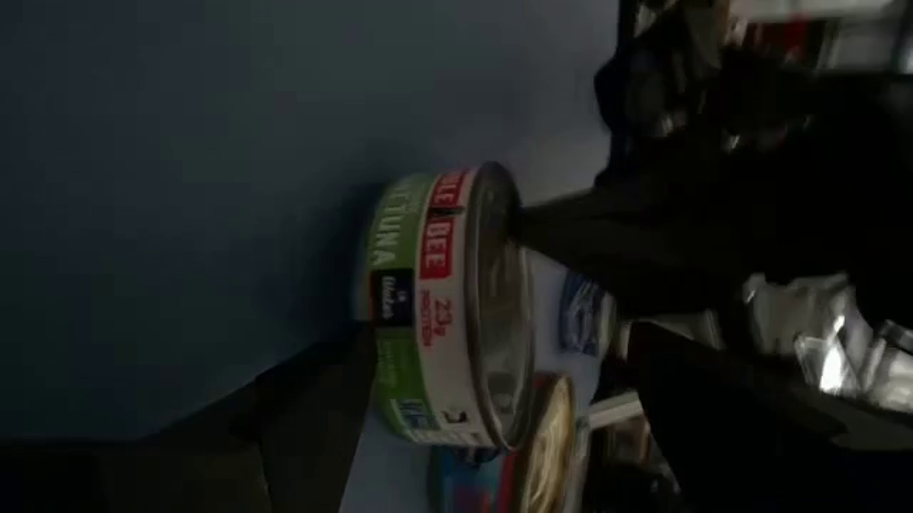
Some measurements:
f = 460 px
Relative to the end effector, the can at (445, 262) falls on the left.
